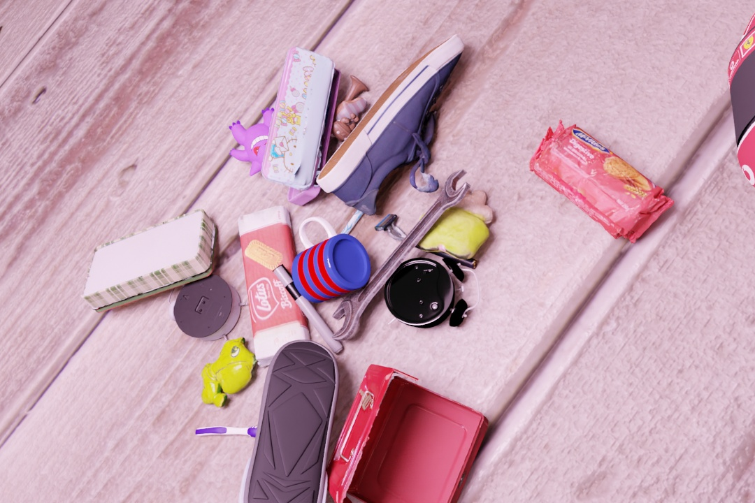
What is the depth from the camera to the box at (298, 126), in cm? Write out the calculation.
Edges: (316, 53), (289, 201)
Actual size across the view ~ 21.8 cm
Apparent size = sqrt((316 - 289)**2 + (201 - 53)**2) = 150 px
Focal length ~ 640 px
Depth = focal length * actual size / apparent size = 640 * 21.8 / 150 = 93.0 cm
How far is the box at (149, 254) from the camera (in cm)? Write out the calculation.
Edges: (84, 286), (215, 238)
Actual size across the view ~ 21.1 cm
Apparent size = sqrt((215 - 84)**2 + (286 - 238)**2) = 140 px
Depth = focal length * actual size / apparent size = 640 * 21.1 / 140 = 96.5 cm
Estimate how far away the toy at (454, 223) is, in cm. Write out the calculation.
Edges: (481, 190), (434, 249)
Actual size across the view ~ 9.8 cm
Apparent size = sqrt((481 - 434)**2 + (249 - 190)**2) = 75 px
Depth = focal length * actual size / apparent size = 640 * 9.8 / 75 = 83.6 cm
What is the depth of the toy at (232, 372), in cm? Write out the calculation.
Edges: (249, 349), (203, 402)
Actual size across the view ~ 9.7 cm
Apparent size = sqrt((249 - 203)**2 + (402 - 349)**2) = 70 px
Depth = focal length * actual size / apparent size = 640 * 9.7 / 70 = 88.7 cm
